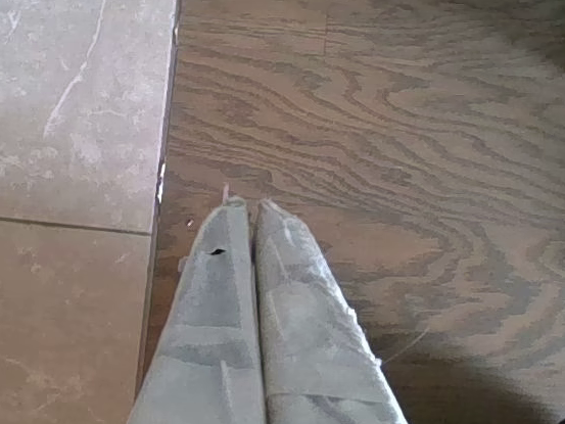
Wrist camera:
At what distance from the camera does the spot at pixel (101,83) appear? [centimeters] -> About 58 centimetres.
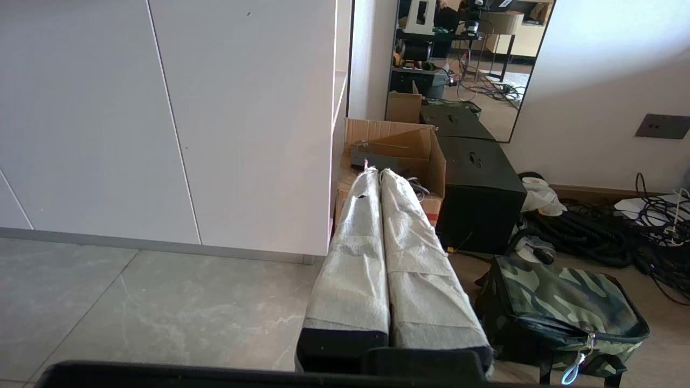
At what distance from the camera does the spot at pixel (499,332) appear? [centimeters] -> About 80 centimetres.
